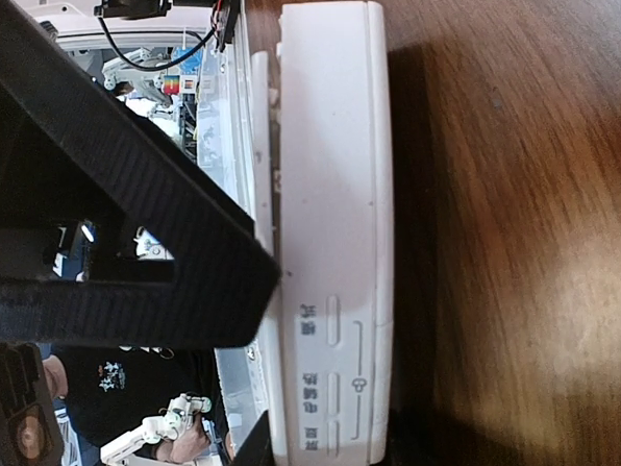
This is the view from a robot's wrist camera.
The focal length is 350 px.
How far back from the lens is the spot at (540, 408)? 47 mm
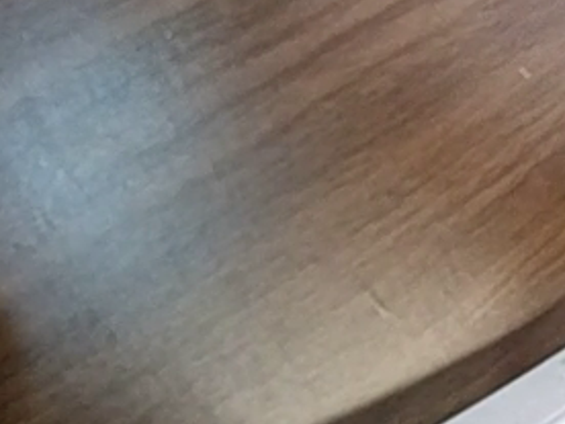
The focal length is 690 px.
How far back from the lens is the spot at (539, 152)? 138 mm
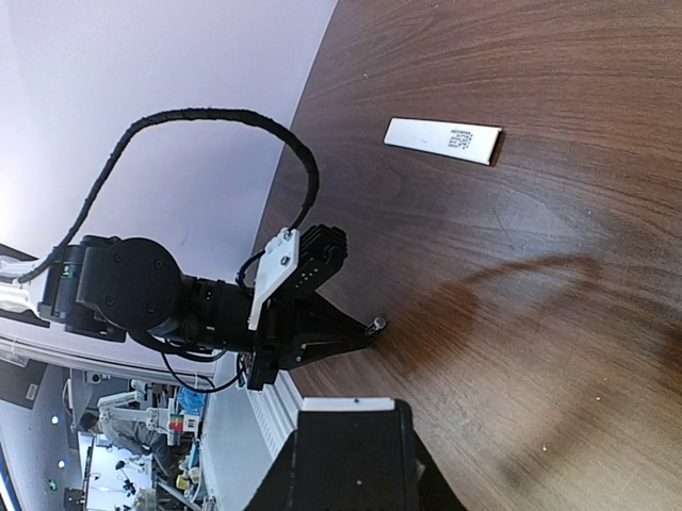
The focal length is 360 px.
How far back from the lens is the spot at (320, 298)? 304 mm
